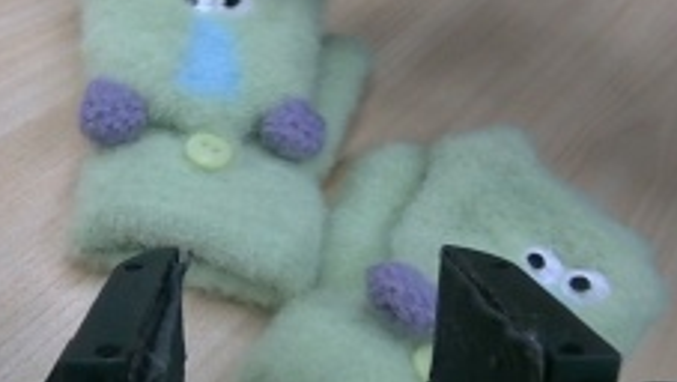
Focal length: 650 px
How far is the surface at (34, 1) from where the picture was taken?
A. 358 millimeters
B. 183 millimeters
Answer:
B.
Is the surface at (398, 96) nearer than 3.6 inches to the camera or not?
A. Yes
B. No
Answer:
B.
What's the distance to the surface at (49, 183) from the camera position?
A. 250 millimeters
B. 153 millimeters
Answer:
B.
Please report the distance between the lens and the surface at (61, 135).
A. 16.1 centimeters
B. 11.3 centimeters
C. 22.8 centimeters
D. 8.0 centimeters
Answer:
A.
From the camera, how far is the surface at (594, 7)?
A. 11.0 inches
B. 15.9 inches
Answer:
A.
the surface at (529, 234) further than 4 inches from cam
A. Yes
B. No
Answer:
A.
